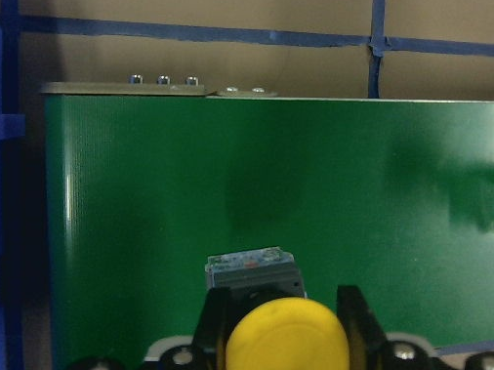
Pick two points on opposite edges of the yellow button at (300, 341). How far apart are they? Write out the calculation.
Real size ≈ 3.5 cm
Edge pixels: (228, 341), (347, 341)
Size in pixels = 347 - 228 = 119 px
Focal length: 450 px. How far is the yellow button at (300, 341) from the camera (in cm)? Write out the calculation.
Distance from the camera = focal length * real size / size in pixels = 450 * 3.5 / 119 = 13.2 cm
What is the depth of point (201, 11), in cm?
30.2
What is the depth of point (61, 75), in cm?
28.4
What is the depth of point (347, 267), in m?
0.257
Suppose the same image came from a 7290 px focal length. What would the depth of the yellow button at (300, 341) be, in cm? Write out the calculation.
Distance from the camera = focal length * real size / size in pixels = 7290 * 3.5 / 119 = 214.4 cm
